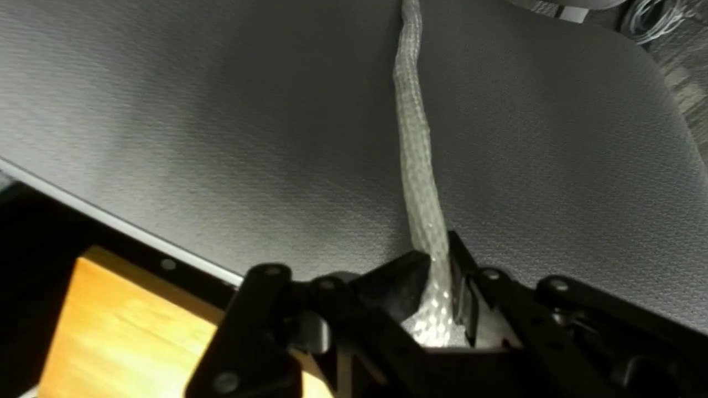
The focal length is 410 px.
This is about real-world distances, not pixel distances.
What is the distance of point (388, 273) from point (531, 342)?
0.164ft

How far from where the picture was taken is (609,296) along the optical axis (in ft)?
0.383

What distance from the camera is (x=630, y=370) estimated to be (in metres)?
0.101

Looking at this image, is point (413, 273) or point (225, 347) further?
point (413, 273)

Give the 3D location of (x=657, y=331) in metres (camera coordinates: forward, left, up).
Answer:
(0.100, -0.074, -0.032)

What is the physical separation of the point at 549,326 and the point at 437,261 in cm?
6.1

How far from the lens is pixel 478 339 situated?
0.124 metres

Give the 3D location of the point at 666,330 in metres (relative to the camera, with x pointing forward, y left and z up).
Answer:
(0.100, -0.077, -0.032)

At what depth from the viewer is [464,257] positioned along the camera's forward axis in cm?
14.4

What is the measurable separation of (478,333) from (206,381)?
7.9cm

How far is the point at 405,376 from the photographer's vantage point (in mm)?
84

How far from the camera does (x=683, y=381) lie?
0.092 meters

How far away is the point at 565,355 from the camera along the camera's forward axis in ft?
0.279

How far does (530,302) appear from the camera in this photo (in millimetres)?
106
